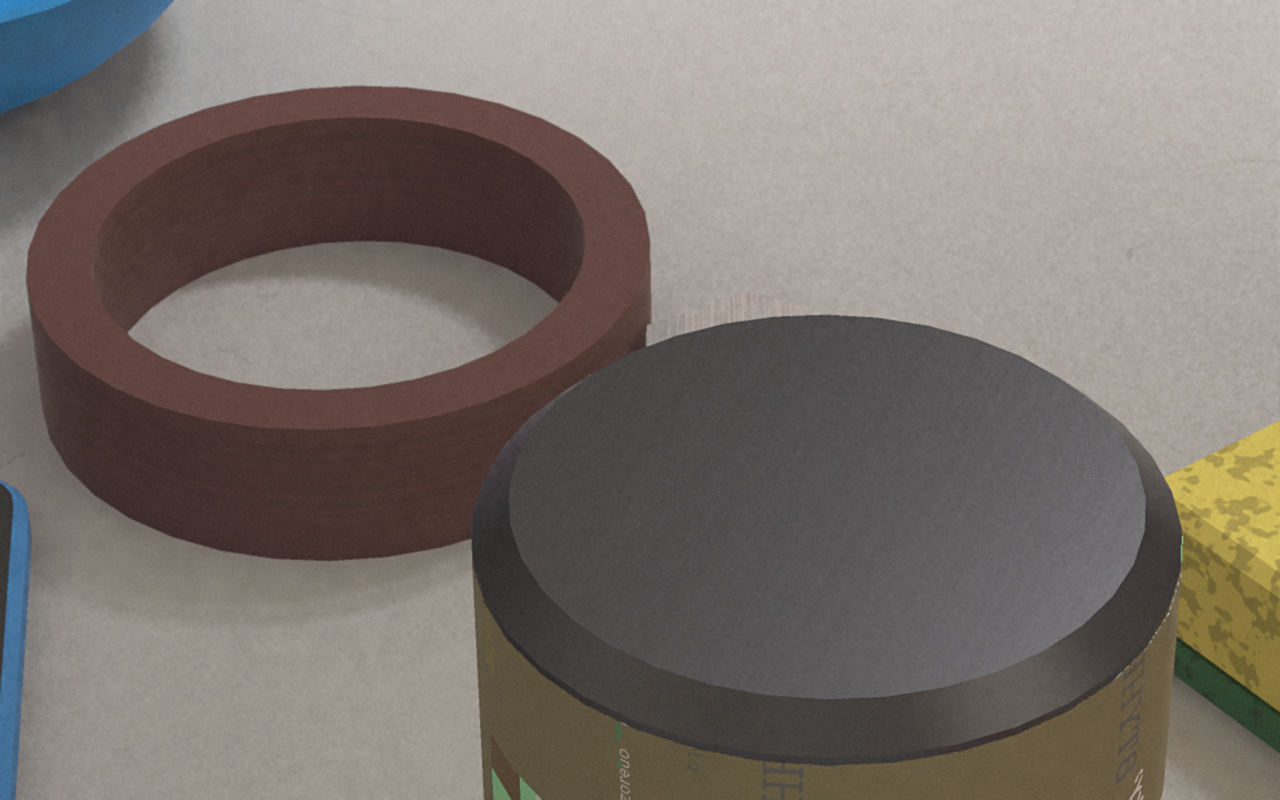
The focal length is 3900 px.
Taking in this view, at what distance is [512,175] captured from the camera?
2.052ft

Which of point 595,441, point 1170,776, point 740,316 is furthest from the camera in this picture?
point 740,316

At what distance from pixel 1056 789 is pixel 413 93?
0.28 metres

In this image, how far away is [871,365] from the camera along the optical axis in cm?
42.3

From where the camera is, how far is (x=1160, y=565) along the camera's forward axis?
15.65 inches

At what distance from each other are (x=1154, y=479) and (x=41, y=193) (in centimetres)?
29.7

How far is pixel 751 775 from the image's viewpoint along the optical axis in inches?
14.93

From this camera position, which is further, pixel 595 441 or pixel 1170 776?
pixel 1170 776

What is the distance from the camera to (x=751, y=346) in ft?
1.40

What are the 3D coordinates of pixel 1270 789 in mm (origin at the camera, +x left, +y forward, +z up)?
(-86, 531, -53)

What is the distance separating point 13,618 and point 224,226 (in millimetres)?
103

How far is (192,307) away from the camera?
0.63m

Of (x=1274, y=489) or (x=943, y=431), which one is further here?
(x=1274, y=489)

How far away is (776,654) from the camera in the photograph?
0.38 metres

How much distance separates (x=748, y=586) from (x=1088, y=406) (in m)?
0.05

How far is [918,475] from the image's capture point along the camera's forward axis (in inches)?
16.01

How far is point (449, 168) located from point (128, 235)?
0.05 metres

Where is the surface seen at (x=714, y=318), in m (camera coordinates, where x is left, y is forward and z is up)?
(-0.011, 0.595, 0.012)

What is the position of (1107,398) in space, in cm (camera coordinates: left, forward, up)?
(-7.3, 60.6, 0.0)

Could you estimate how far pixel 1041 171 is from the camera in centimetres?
66.0

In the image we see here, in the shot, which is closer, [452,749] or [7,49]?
[452,749]

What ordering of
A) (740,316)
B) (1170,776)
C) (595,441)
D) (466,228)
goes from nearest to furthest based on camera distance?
1. (595,441)
2. (1170,776)
3. (740,316)
4. (466,228)
